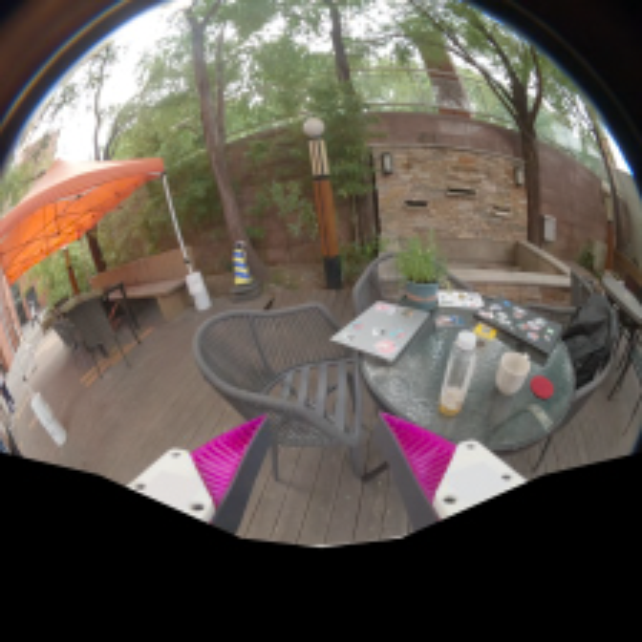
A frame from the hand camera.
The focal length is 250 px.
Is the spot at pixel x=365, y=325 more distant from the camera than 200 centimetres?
No

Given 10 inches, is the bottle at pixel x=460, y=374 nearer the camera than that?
No

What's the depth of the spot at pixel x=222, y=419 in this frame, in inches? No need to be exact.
About 57 inches.

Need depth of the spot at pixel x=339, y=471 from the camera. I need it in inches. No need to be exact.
That's 45 inches.

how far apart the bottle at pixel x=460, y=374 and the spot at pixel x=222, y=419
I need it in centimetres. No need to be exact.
Close to 147 centimetres.

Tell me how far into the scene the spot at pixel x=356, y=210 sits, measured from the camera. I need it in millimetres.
I'd say 3405 millimetres.

